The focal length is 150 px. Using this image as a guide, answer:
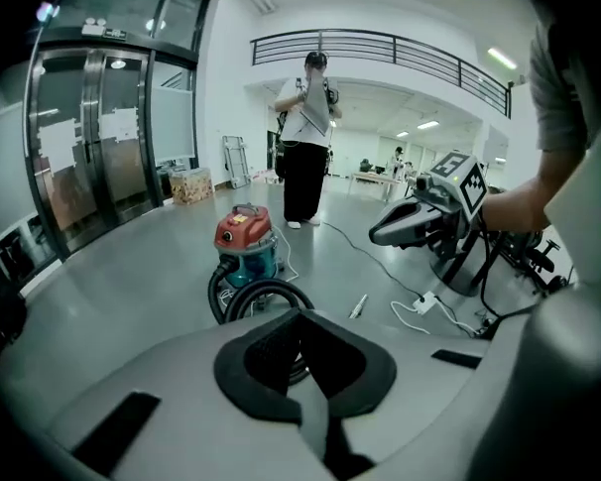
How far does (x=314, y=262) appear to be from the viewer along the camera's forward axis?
1.113 metres

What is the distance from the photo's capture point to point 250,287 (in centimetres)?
62.2

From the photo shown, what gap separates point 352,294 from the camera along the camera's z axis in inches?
34.22

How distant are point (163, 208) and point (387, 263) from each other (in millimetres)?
3092

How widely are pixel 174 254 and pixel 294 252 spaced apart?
3.343 feet

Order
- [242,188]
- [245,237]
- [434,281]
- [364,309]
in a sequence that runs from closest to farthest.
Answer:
1. [245,237]
2. [364,309]
3. [434,281]
4. [242,188]

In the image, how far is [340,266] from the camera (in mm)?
1089

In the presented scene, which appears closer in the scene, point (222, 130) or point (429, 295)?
point (429, 295)

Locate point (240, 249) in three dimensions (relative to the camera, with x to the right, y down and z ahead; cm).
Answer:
(-24.9, 3.8, 59.9)

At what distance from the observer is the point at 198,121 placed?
1957 millimetres

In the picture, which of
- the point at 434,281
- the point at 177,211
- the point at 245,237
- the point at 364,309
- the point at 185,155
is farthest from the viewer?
the point at 185,155

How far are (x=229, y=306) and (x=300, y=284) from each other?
0.473 metres

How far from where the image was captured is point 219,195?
2508 mm

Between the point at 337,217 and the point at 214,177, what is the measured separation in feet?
8.386

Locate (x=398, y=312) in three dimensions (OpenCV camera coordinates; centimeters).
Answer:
(56.8, 42.5, 74.3)

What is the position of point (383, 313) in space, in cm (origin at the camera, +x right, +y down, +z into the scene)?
(46.7, 41.7, 74.4)

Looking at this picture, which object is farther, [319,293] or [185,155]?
[185,155]

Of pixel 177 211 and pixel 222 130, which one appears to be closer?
pixel 177 211

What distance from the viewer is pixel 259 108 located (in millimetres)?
3180

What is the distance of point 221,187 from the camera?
291.5 centimetres

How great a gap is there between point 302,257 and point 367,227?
3.284 ft

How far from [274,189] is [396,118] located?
456.9cm

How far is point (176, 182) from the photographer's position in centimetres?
187.6
